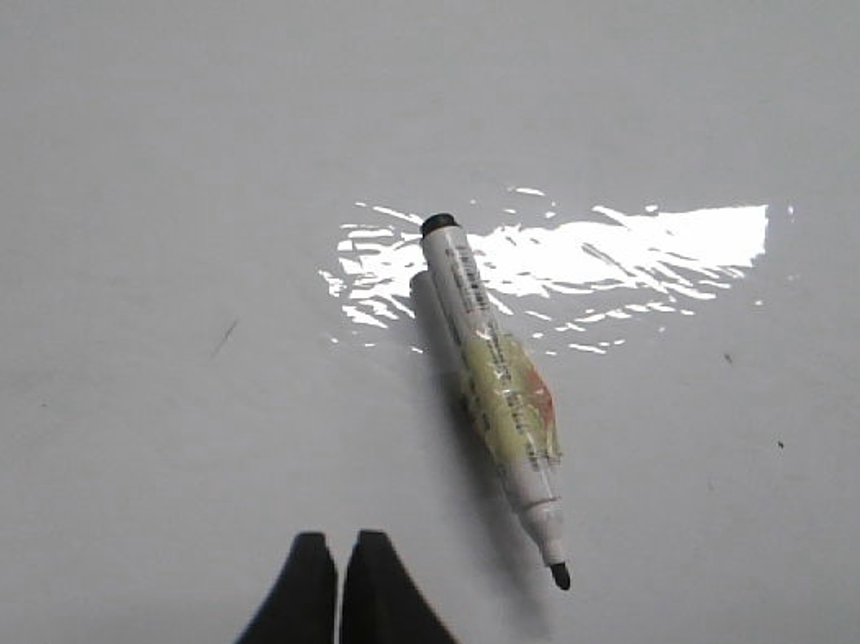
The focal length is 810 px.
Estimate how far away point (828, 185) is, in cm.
31.9
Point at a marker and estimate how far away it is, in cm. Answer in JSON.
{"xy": [508, 400], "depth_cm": 25.7}
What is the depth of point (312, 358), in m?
0.288
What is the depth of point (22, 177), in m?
0.316
